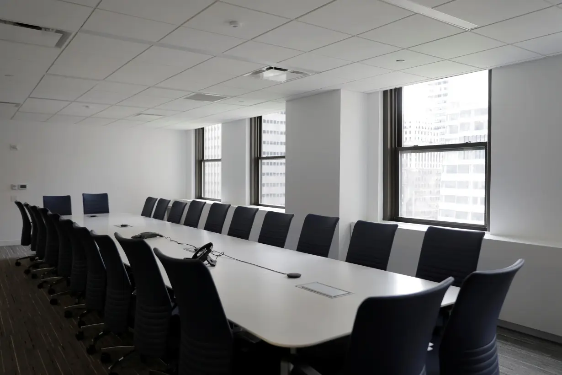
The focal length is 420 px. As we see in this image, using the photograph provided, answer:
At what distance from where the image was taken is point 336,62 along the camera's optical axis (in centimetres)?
464

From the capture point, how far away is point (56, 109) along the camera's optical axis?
777 cm

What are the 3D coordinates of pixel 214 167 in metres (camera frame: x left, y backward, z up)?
(1.72, -10.77, 0.53)

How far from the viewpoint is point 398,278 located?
317 cm

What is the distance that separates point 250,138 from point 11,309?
219 inches

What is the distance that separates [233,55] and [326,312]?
9.94 feet

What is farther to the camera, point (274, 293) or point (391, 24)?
point (391, 24)

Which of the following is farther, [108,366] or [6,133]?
[6,133]

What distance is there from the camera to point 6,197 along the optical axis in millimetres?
9023

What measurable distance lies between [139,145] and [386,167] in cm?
692

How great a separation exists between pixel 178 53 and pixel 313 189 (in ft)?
10.1

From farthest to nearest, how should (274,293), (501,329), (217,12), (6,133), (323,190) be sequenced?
1. (6,133)
2. (323,190)
3. (501,329)
4. (217,12)
5. (274,293)

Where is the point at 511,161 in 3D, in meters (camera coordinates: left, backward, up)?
(-2.60, -4.68, 0.29)

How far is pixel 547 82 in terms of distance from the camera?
439 cm

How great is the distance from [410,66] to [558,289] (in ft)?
9.09

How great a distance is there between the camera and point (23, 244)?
23.2ft

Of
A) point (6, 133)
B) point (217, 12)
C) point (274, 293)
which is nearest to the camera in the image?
point (274, 293)

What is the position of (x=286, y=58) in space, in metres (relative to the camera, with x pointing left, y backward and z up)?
(-0.06, -4.50, 1.40)

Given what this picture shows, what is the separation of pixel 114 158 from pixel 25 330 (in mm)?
6700

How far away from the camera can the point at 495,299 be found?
6.85 ft

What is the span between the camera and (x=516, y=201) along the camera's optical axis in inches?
183

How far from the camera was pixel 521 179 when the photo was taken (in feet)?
15.1

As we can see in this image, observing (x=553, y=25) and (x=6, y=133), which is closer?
(x=553, y=25)
